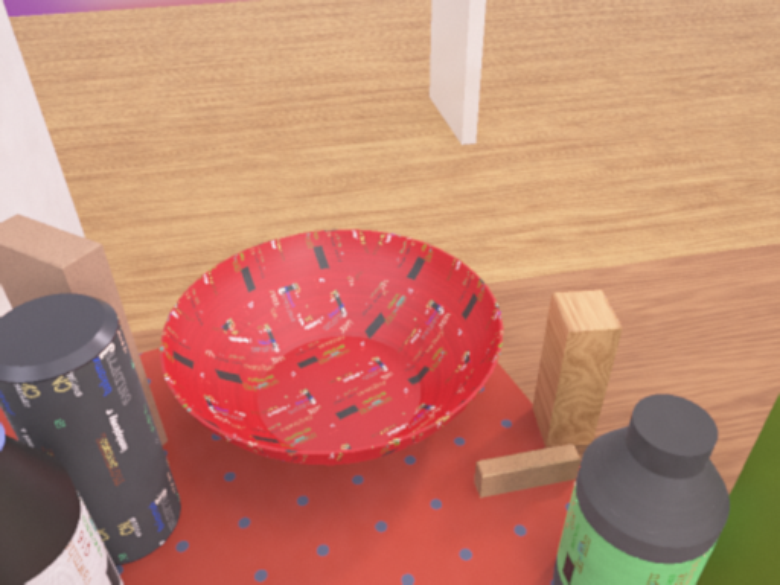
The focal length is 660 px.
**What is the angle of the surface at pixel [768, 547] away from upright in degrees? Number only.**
0

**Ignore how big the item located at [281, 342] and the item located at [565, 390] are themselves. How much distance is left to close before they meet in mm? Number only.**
23

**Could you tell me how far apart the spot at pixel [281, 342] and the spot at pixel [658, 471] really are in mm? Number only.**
263

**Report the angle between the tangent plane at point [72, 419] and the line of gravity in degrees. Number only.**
0

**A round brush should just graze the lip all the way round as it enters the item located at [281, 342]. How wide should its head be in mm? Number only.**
188

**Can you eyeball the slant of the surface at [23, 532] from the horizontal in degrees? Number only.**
65

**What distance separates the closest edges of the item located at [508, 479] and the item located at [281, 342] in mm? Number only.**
27

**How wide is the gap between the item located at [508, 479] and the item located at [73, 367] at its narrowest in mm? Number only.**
156

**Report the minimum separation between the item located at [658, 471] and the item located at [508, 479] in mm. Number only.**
32

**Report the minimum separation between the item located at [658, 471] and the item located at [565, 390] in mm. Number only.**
55

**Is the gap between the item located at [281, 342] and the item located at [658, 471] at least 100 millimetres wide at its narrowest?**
no

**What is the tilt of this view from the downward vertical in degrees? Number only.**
52

